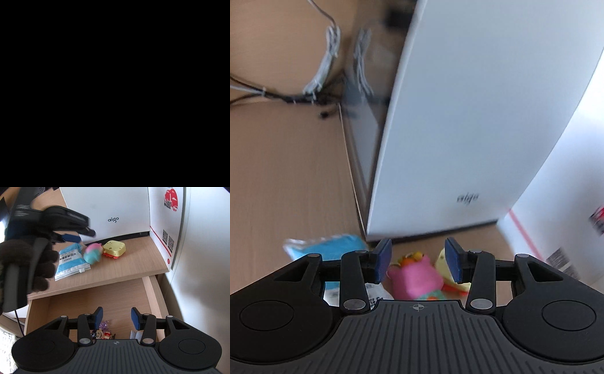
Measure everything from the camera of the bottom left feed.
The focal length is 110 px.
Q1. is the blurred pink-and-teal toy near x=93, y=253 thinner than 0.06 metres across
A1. yes

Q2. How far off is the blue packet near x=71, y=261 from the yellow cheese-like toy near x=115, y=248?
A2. 0.112 metres

